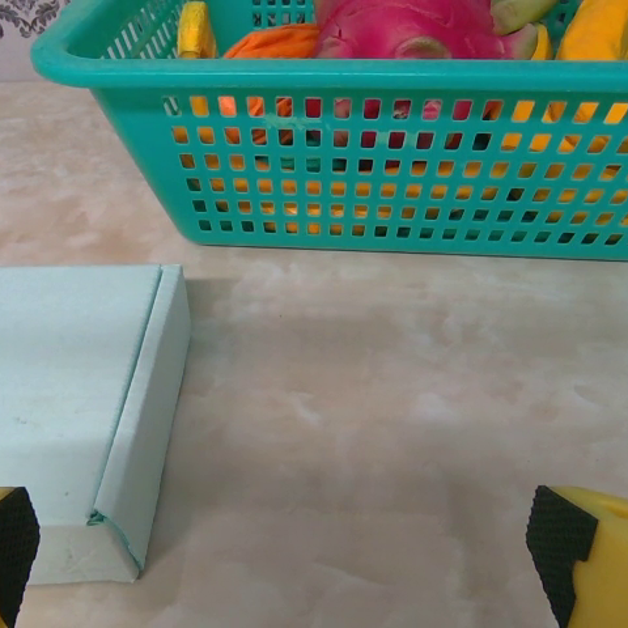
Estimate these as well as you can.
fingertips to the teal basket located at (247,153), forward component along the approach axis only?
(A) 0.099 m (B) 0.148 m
B
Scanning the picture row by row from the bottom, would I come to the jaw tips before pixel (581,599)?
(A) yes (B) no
B
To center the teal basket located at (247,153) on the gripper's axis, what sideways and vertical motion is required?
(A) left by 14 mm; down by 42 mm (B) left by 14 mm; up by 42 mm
B
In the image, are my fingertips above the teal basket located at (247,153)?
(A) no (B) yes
A
